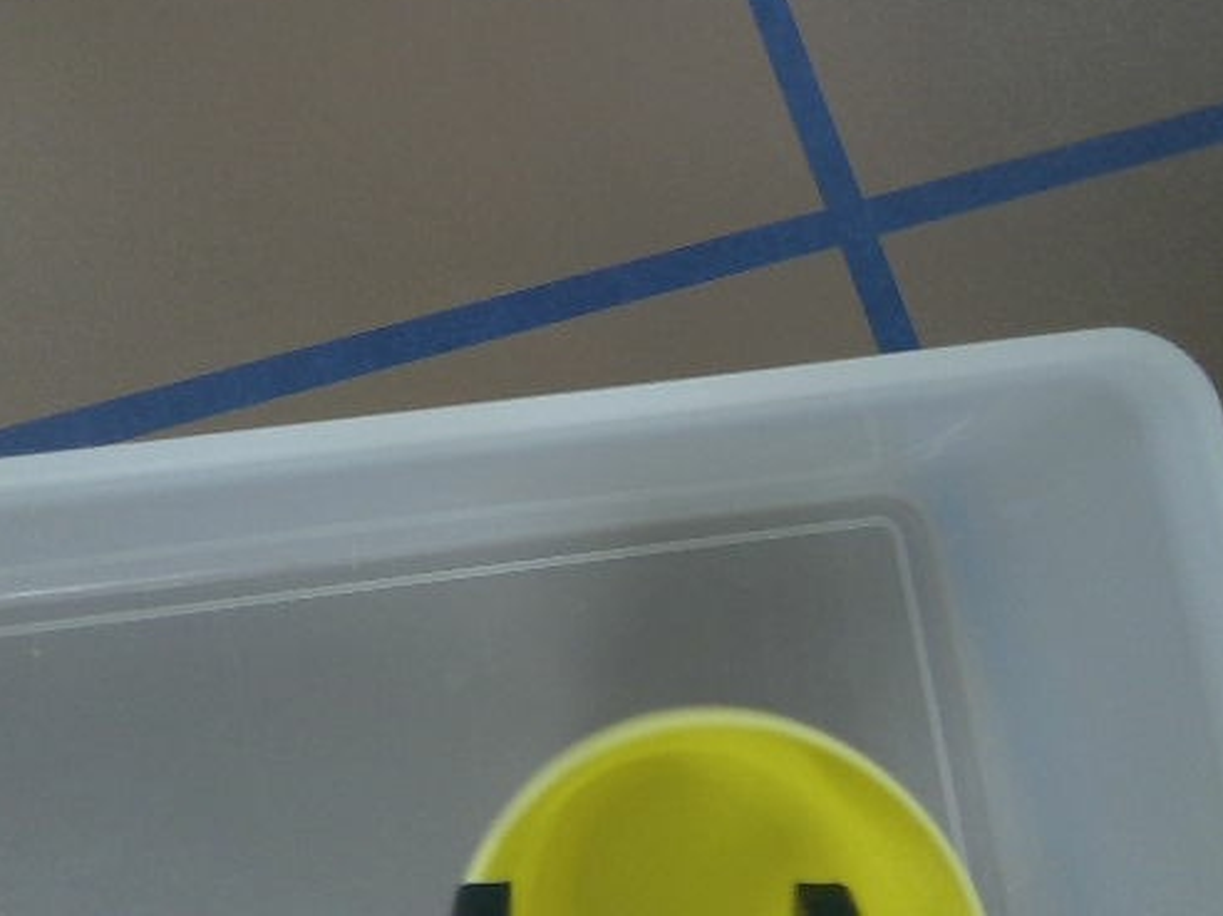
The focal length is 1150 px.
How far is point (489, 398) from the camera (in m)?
0.26
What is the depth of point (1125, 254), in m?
0.28
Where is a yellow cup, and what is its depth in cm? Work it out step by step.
Position in the image: (683, 810)
Opposite edges: (504, 811), (924, 811)
Apparent span = 924 − 504 = 420 px
Actual span ≈ 8.1 cm
Depth = focal length × actual span / apparent span = 1150 × 8.1 / 420 = 22.2 cm
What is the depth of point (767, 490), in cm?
24.7
